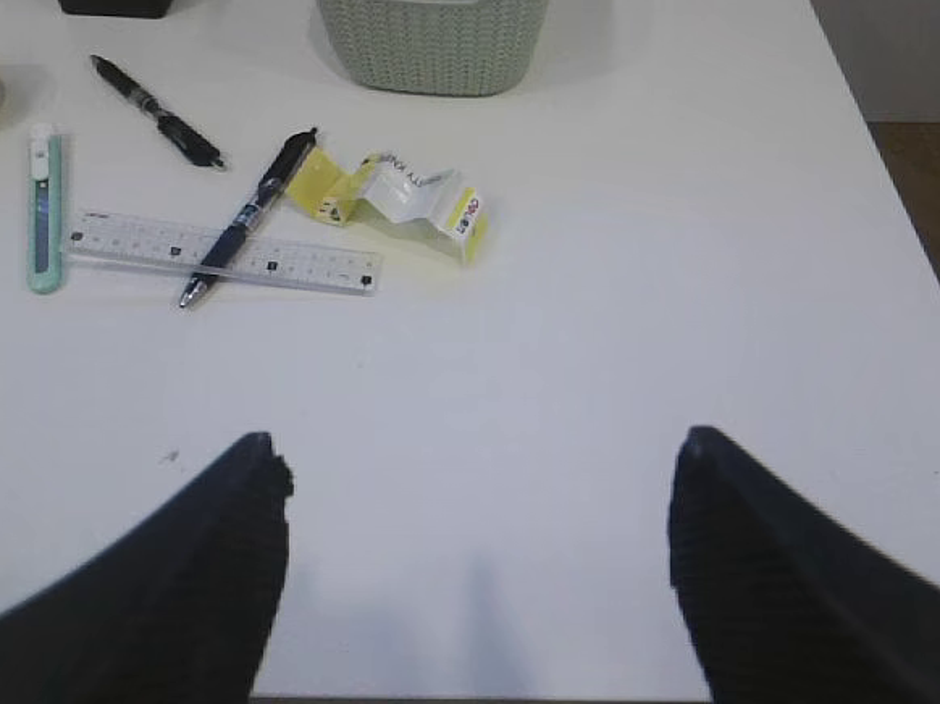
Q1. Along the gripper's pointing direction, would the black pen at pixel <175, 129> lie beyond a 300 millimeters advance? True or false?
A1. true

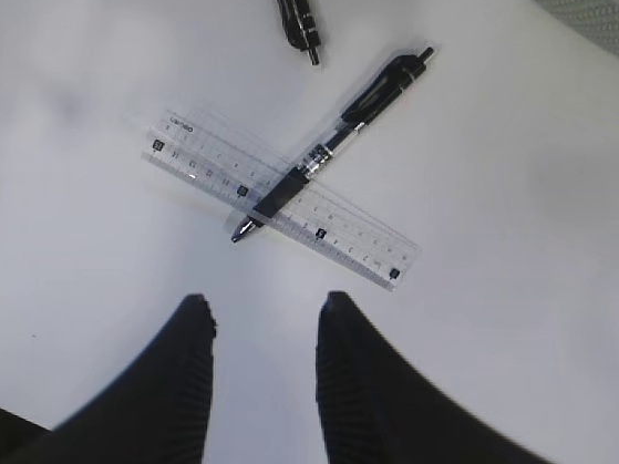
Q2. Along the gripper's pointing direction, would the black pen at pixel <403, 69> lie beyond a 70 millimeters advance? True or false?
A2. true

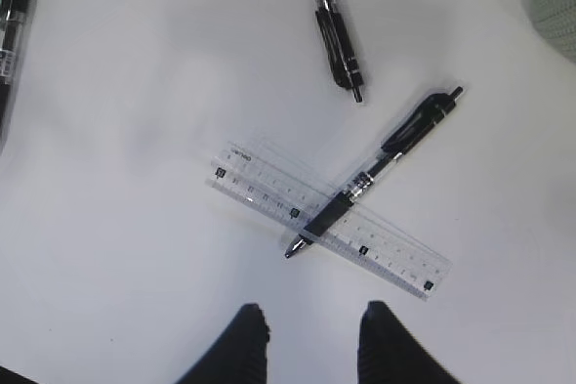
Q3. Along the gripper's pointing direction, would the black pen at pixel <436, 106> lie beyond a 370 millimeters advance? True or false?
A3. false

